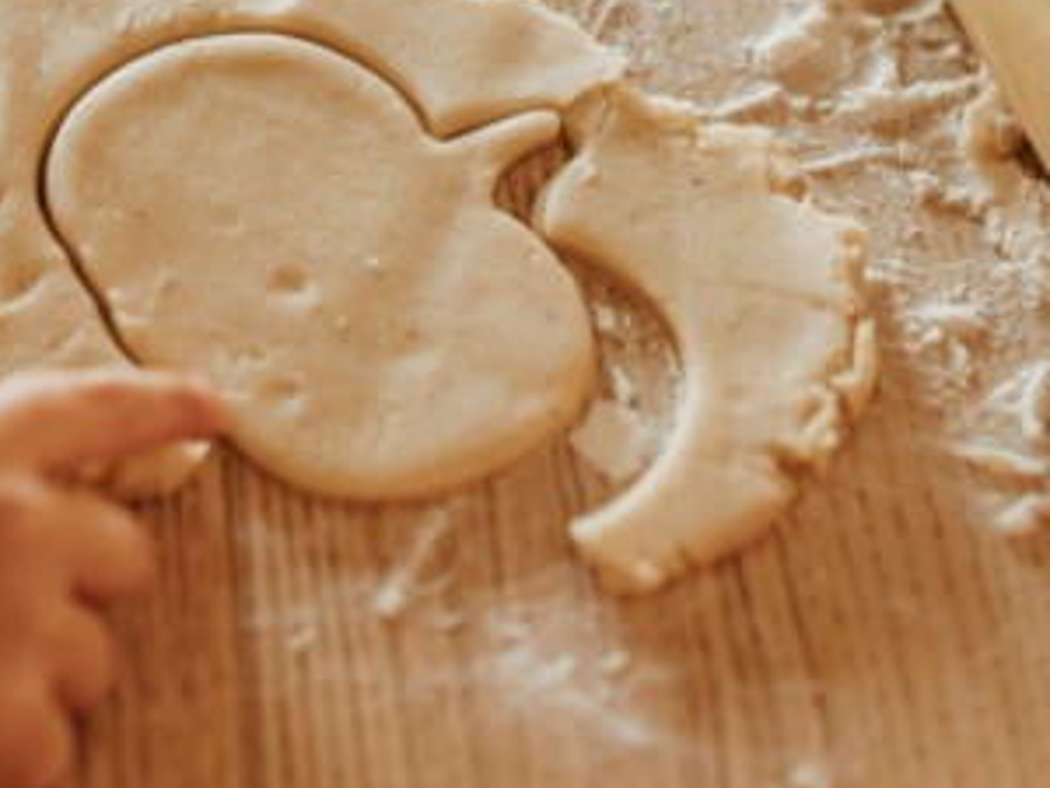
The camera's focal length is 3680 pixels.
breadth of the pumpkin dough cutout outline at (442,155)	7.8 centimetres.
camera-to-pumpkin dough cutout outline at (442,155) distance	50.4 centimetres.
